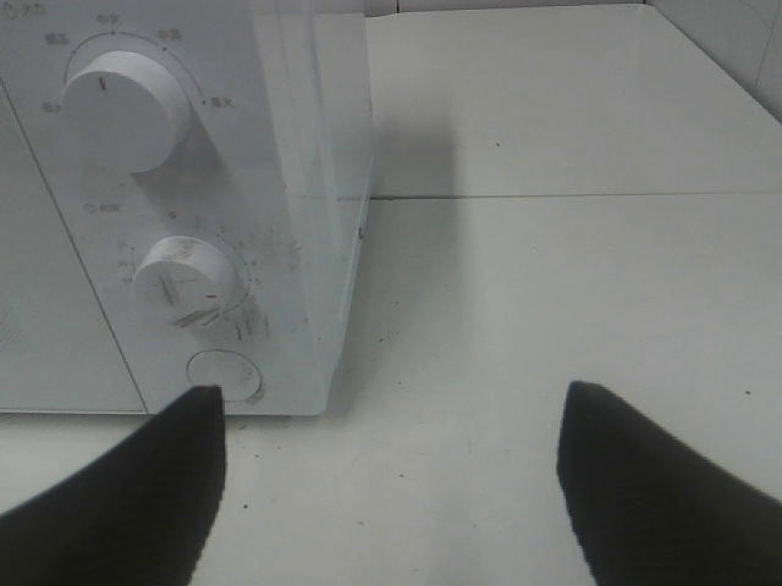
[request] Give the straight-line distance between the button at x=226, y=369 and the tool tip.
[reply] 7.4in.
